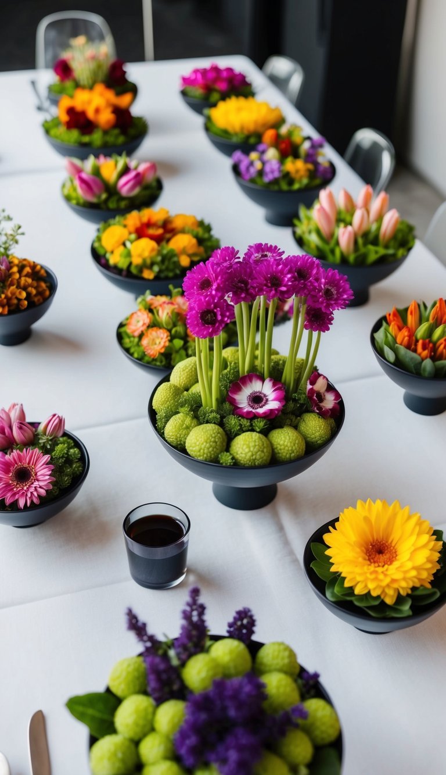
The glass of dark liquid located at (157,545) measures 66 millimetres across.
The actual length of the purple flower cluster located at (260,281) is close to 160 millimetres.
distance from the purple flower cluster located at (260,281) to the flower arrangement located at (252,374) is roughly 146 millimetres
The real-world length of the black bowl foot located at (245,496) comes to approximately 70 millimetres.
